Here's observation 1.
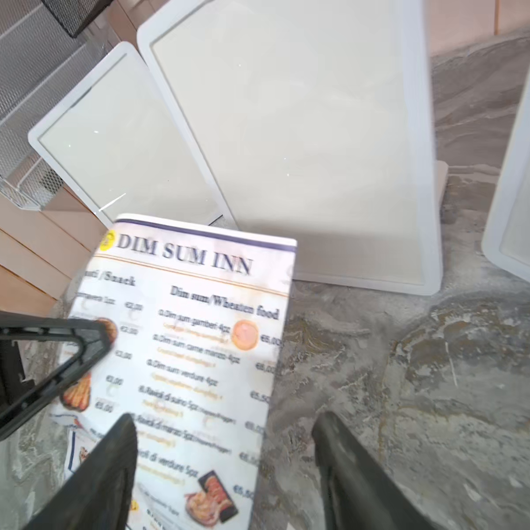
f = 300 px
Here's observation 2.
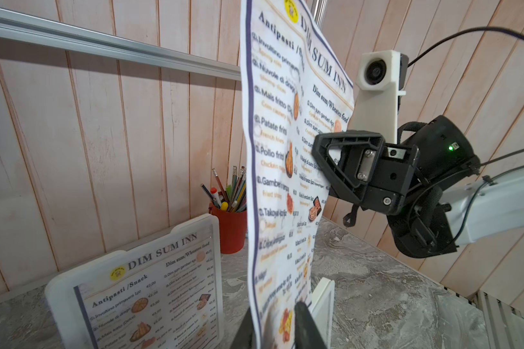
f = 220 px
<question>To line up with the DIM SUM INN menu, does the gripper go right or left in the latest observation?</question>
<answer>Left.</answer>
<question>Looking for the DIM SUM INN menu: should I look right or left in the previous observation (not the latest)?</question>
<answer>Left.</answer>
